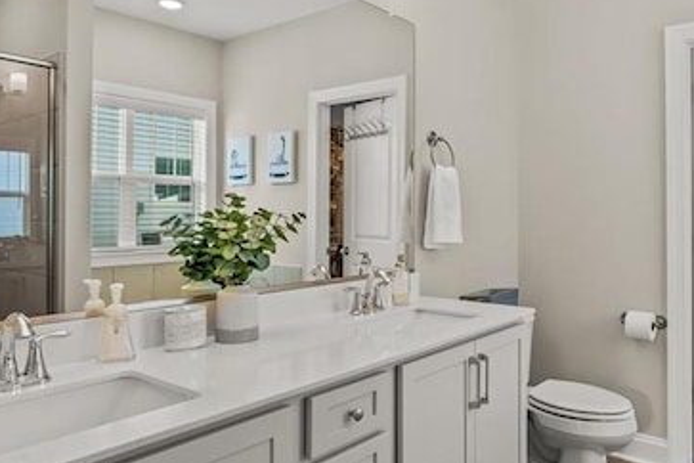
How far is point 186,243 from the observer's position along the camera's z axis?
176 cm

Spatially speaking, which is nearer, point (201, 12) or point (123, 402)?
point (123, 402)

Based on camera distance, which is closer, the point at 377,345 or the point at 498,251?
the point at 377,345

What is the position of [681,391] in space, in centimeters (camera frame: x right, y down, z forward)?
(156, 75, 257)

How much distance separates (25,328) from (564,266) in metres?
2.39

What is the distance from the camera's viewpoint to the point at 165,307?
1.71m

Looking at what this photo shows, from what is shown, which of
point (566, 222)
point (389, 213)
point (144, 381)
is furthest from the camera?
point (566, 222)

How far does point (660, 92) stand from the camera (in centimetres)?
259

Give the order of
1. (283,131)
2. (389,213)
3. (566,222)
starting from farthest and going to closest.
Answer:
(566,222) > (389,213) > (283,131)

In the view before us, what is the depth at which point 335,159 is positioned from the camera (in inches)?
85.6

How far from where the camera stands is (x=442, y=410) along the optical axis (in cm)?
169

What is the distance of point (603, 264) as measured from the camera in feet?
9.19

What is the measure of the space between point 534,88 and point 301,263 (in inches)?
69.0

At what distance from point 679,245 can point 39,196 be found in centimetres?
248

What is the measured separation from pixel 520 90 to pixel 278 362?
7.36 feet

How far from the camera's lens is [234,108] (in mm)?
1846

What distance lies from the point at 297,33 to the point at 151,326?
103cm

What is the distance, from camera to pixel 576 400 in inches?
94.6

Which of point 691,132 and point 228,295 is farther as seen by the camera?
point 691,132

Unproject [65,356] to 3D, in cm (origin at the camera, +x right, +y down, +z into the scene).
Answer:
(-65, 29, 152)

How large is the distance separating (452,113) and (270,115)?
104cm

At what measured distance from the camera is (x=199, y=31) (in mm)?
1769

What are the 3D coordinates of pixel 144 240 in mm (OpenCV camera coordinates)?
(-530, 20, 1686)
